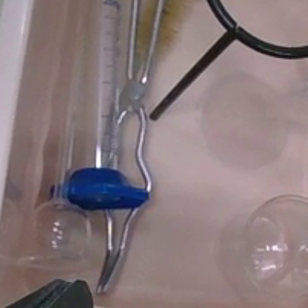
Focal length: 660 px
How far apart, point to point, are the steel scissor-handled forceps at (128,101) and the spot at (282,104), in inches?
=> Approximately 4.0 in.
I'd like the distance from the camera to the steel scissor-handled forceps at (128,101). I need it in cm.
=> Approximately 41.1 cm.
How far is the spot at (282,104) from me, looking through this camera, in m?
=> Approximately 0.431 m.
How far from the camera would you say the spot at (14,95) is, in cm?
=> Approximately 26.6 cm.
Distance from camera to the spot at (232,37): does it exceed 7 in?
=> Yep.
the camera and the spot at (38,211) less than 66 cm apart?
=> Yep.
